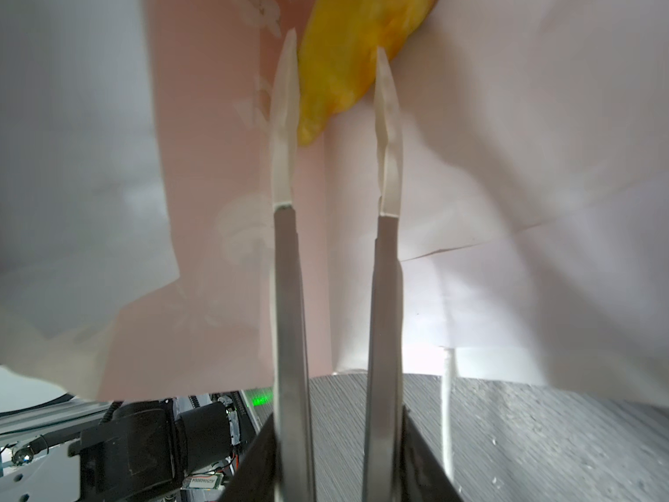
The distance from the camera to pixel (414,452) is 3 in.
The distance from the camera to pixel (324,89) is 6 in.
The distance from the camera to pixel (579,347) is 4 in.
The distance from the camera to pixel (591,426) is 4 in.
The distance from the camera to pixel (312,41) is 5 in.
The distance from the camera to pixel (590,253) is 4 in.
